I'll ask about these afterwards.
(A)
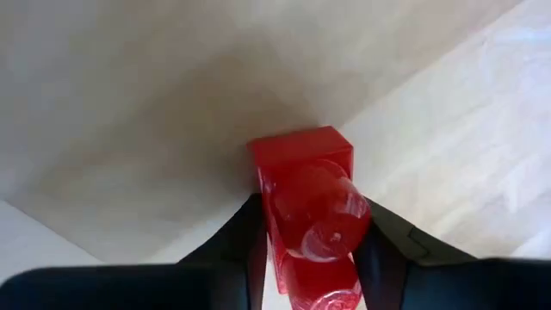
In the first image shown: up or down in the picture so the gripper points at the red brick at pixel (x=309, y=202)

up

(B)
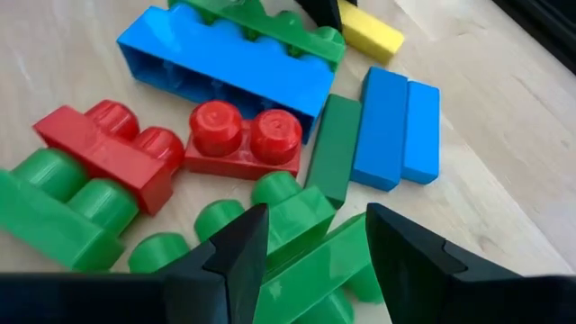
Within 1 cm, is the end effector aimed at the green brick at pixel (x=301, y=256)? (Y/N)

N.

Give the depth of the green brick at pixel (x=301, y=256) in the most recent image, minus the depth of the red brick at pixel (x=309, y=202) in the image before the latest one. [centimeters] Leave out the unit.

6.4

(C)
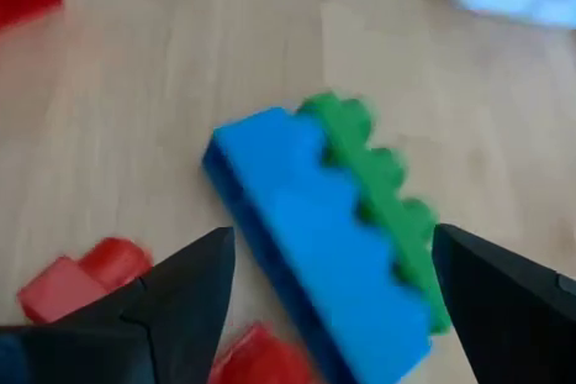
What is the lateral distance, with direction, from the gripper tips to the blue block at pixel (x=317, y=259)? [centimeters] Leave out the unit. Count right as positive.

-0.2

